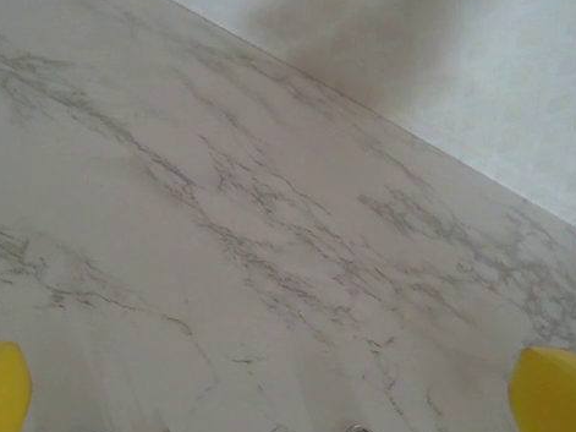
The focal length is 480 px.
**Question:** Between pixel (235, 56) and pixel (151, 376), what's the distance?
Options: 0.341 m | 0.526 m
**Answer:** 0.341 m

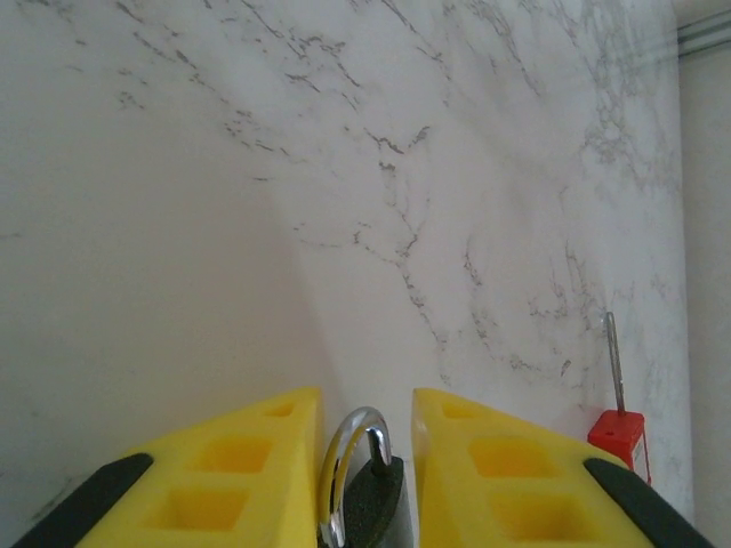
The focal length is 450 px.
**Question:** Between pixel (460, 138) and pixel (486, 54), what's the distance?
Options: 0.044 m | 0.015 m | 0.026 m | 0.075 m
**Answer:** 0.044 m

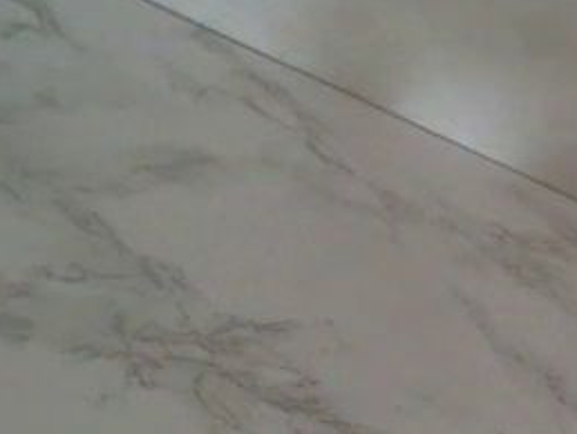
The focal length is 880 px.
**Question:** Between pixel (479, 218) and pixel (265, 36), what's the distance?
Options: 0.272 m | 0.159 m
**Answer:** 0.159 m

